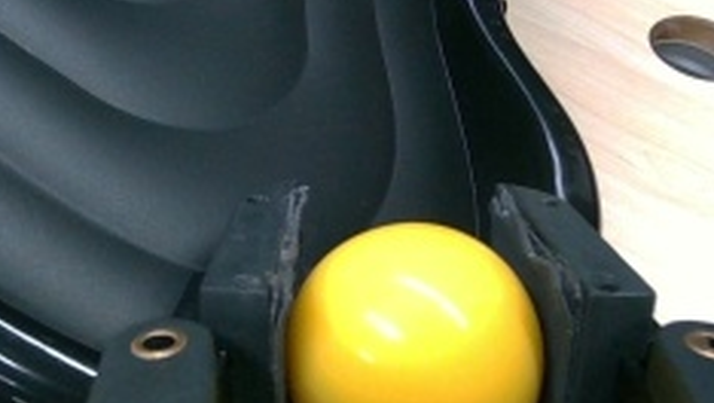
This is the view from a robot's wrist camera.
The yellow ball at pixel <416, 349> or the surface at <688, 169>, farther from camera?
The surface at <688, 169>.
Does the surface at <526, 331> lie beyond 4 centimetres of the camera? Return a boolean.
True
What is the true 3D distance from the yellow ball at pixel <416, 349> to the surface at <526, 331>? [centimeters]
1.4 centimetres.
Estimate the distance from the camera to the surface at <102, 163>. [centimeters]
9.3 centimetres.
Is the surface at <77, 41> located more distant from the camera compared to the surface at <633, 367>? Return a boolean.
True
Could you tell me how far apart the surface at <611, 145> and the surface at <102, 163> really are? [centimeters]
24.5 centimetres.
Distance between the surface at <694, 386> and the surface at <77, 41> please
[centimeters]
9.1 centimetres.
